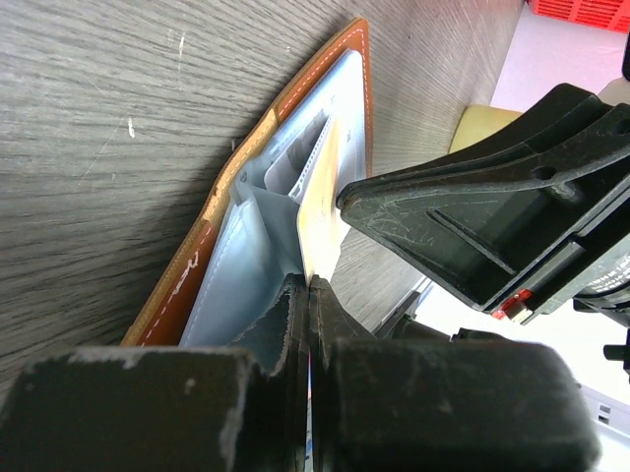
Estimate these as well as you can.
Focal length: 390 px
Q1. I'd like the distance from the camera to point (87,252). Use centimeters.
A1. The depth is 8.4 centimeters.

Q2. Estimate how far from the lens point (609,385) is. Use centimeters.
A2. Roughly 60.6 centimeters.

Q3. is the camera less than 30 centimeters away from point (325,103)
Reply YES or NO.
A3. YES

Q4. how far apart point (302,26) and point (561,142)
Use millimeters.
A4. They're about 126 millimeters apart.

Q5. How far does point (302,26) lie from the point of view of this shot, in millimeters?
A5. The camera is 124 millimeters from point (302,26).

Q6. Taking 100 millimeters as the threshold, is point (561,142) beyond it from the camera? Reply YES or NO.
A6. YES

